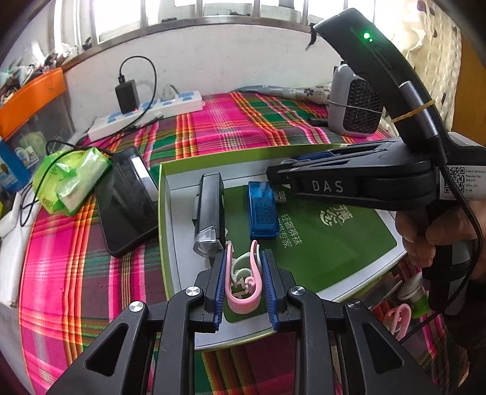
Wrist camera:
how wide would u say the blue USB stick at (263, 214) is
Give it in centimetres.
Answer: roughly 2.2 centimetres
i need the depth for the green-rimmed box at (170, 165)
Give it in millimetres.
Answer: 155 millimetres, roughly.
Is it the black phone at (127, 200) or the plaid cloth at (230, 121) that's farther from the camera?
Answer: Looks like the plaid cloth.
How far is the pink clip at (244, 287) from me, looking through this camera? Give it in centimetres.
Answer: The pink clip at (244, 287) sits about 10.8 centimetres away.
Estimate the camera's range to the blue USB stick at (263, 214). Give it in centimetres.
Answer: 14.5 centimetres or so.
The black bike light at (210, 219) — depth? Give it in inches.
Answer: About 4.9 inches.
